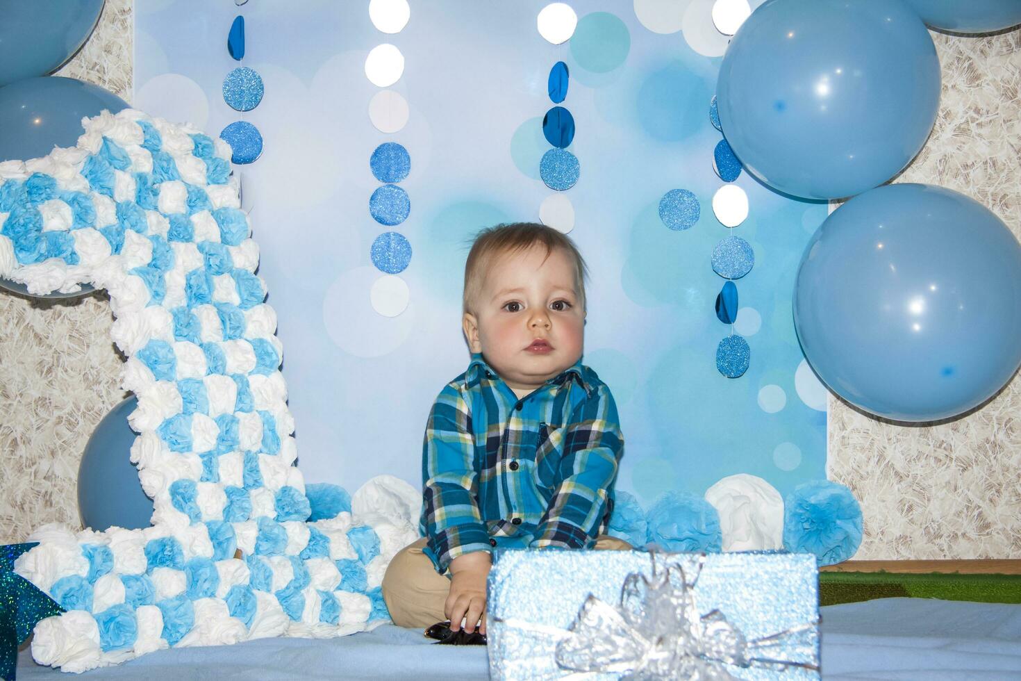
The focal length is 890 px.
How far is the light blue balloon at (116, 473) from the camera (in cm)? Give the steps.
Edge pixels: (123, 400), (142, 528)
Physical span ≈ 28.6 cm
Span in pixels = sqrt((142 - 123)^2 + (528 - 400)^2) = 129 px
Depth = focal length * physical span / span in pixels = 890 * 28.6 / 129 = 197.3 cm
